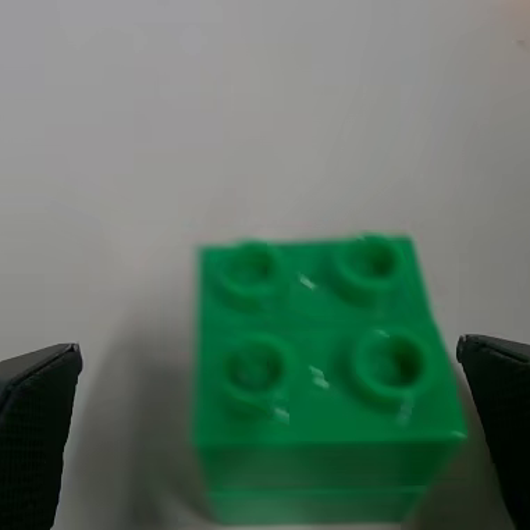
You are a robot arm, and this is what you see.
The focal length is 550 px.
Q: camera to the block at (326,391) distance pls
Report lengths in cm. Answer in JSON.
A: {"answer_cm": 7.2}
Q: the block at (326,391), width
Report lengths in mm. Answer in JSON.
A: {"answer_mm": 33}
